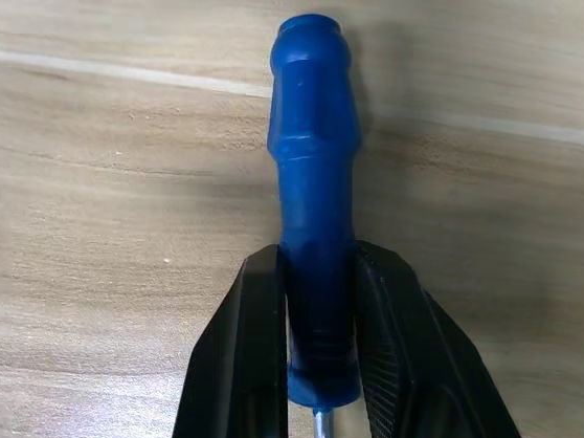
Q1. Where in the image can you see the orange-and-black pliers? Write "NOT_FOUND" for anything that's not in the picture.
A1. NOT_FOUND

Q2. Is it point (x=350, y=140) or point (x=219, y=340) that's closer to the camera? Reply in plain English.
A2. Comparing point (x=350, y=140) and point (x=219, y=340), the smaller distance from the camera belongs to point (x=219, y=340).

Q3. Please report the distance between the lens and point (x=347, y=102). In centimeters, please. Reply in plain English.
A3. The distance from the camera to point (x=347, y=102) is 9.3 centimeters.

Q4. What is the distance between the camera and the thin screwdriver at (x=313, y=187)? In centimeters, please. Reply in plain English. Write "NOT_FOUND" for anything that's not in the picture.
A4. Seen from the camera, the thin screwdriver at (x=313, y=187) lies at a depth of 8.9 centimeters.

